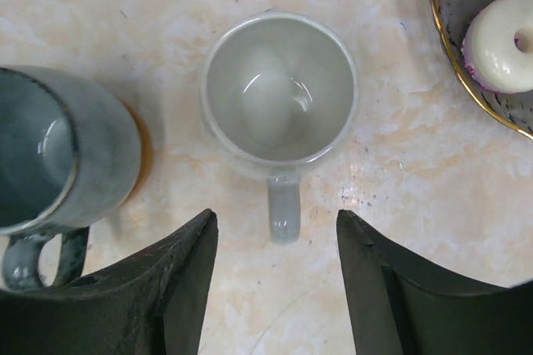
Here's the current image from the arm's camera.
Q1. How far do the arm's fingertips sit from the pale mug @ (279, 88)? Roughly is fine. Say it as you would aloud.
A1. Fourteen centimetres

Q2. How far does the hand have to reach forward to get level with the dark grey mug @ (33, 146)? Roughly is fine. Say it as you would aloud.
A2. Eight centimetres

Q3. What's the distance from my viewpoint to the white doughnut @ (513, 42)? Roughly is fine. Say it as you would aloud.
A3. Twenty-four centimetres

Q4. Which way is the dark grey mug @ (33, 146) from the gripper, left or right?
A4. Left

